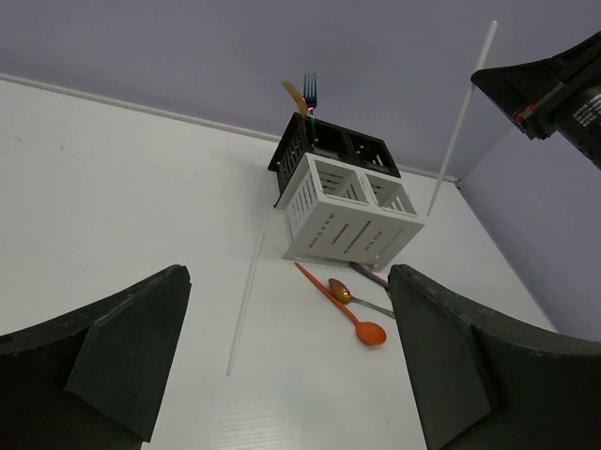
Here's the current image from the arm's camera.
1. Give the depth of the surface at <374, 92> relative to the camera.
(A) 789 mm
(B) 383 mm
(A)
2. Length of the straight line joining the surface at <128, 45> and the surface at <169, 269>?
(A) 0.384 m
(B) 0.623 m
(B)
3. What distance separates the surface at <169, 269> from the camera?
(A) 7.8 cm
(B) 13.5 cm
(B)
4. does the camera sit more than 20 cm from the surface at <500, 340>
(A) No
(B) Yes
(A)
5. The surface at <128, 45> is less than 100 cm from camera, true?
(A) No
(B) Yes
(B)
